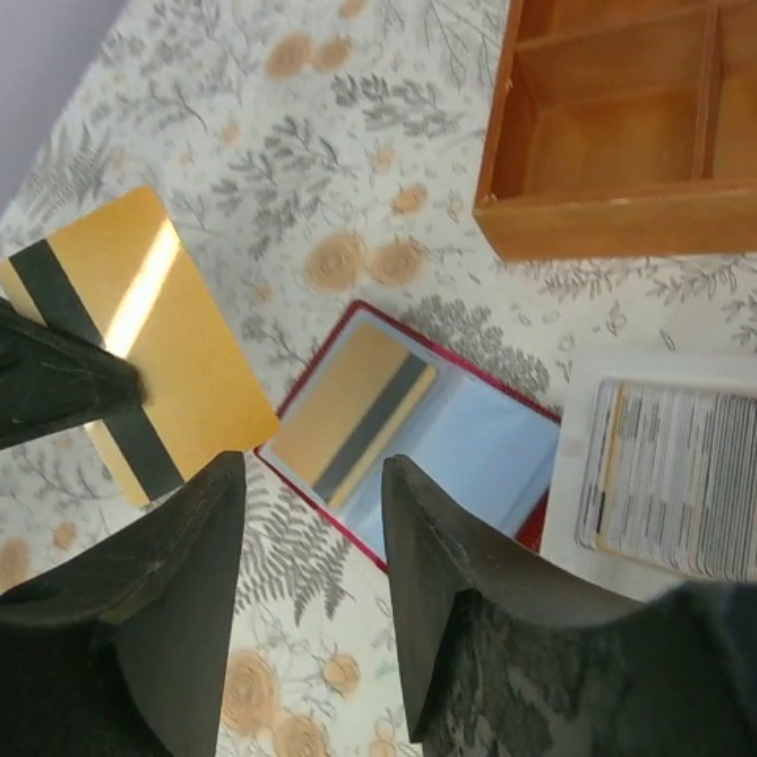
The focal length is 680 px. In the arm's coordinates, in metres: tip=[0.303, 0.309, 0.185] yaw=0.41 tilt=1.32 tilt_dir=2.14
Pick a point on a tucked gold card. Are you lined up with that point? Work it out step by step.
Tucked gold card: pixel (101, 283)
Going straight down, the gripper lands at: (534, 565)
Error right in the image ≈ -0.068 m
Error up in the image ≈ 0.066 m
Image right, in the arm's axes = (cos(yaw), sin(yaw)) = (cos(0.41), sin(0.41)) = (0.917, 0.399)
Image up, in the arm's axes = (-sin(yaw), cos(yaw)) = (-0.399, 0.917)
Move = error right × image right + error up × image up = -0.068 × (0.917, 0.399) + 0.066 × (-0.399, 0.917) = (-0.089, 0.033) m
Target = tip + move = (0.303, 0.309) + (-0.089, 0.033) = (0.214, 0.342) m
Length of the move = √((-0.089)² + 0.033²) = 0.095 m
Lined up (within 0.02 m)? 0.095 ≥ 0.02, so no
